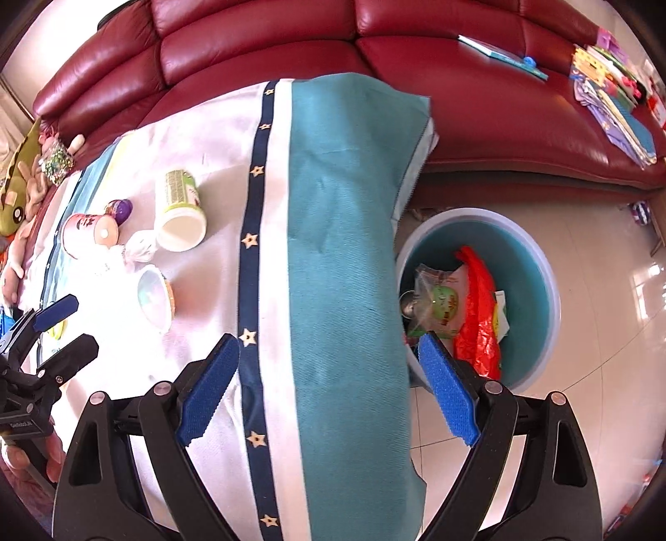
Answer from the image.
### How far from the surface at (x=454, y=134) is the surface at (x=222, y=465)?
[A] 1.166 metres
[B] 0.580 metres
B

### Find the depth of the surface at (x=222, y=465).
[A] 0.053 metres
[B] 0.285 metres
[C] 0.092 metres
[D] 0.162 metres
D

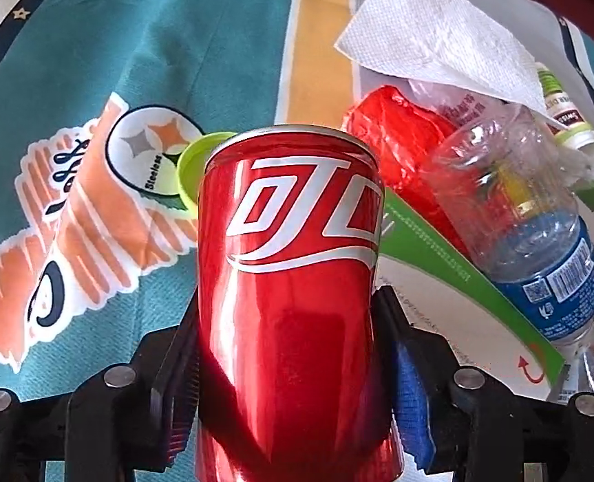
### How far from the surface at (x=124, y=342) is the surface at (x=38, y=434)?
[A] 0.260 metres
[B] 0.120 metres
B

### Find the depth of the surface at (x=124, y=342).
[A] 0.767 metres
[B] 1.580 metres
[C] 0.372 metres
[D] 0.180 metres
D

